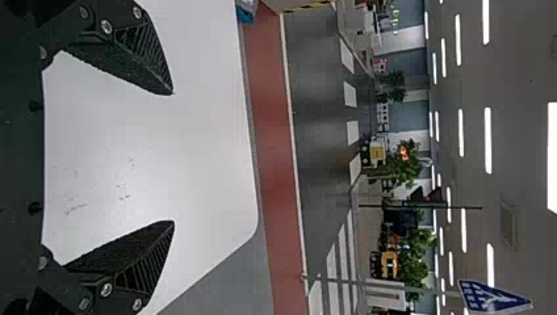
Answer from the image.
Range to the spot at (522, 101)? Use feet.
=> 13.1 feet.
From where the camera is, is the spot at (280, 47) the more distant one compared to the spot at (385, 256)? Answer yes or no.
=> No.
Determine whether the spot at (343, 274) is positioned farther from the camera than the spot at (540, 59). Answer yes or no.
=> Yes.
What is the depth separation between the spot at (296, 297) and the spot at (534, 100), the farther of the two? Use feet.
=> 2.1 feet.
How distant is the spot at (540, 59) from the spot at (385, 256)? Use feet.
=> 21.7 feet.
